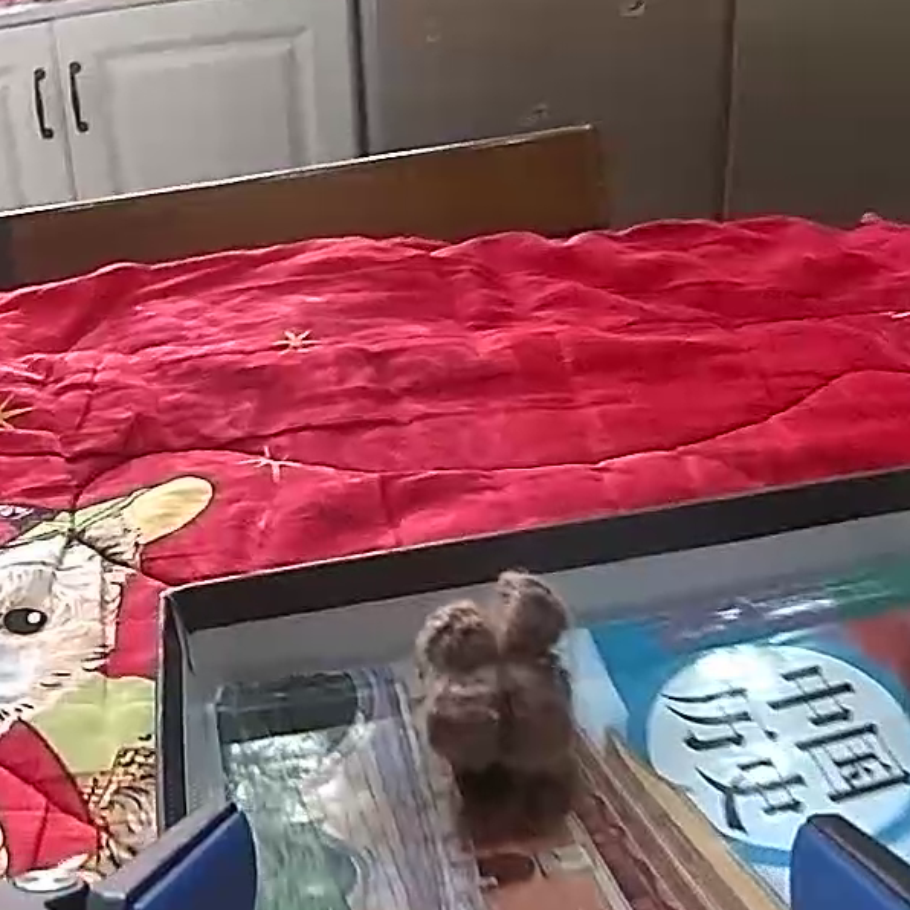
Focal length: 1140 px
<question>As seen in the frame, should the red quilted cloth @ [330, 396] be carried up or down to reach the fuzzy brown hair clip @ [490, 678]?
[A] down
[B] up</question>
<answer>[A] down</answer>
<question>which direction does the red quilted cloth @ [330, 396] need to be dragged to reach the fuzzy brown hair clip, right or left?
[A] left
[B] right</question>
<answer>[B] right</answer>
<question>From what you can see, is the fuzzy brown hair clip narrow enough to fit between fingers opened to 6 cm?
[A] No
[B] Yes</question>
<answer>[B] Yes</answer>
